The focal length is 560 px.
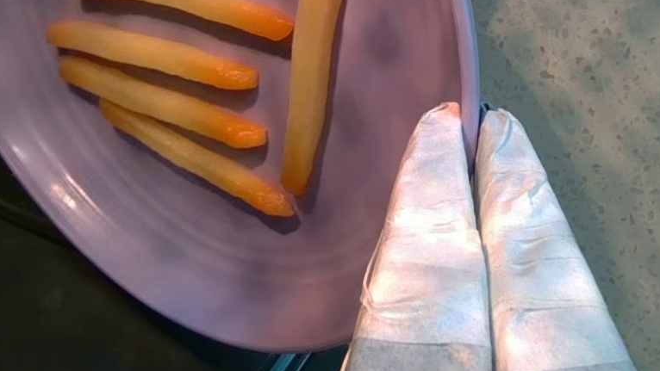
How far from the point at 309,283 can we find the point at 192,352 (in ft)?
0.385

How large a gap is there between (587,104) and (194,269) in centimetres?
16.9

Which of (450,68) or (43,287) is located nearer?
(450,68)

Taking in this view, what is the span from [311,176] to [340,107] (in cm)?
3.0

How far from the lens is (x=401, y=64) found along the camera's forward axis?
14.6cm

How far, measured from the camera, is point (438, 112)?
0.119m

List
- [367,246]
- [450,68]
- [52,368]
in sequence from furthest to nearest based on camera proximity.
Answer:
[52,368]
[367,246]
[450,68]

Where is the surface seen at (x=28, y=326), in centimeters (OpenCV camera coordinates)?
(-13.4, 6.3, 27.5)

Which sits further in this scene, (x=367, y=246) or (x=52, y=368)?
(x=52, y=368)

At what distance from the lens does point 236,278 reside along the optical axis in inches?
8.57

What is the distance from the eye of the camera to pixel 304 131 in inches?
6.91

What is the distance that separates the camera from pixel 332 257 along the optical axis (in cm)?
19.2

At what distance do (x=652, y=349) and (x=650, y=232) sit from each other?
6.7 cm

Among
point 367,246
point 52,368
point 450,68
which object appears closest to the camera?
point 450,68

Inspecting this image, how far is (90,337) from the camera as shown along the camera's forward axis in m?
0.276

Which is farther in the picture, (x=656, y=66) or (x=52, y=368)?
(x=52, y=368)

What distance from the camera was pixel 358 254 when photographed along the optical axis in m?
0.182

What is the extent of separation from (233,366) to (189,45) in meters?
0.169

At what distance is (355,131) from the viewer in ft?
0.552

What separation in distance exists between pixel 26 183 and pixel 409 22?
16.7cm

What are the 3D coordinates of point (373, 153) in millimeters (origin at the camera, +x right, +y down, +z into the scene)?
(13, -10, 166)

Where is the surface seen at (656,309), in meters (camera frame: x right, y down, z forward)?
(0.150, 0.058, 0.239)

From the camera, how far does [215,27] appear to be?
0.187m
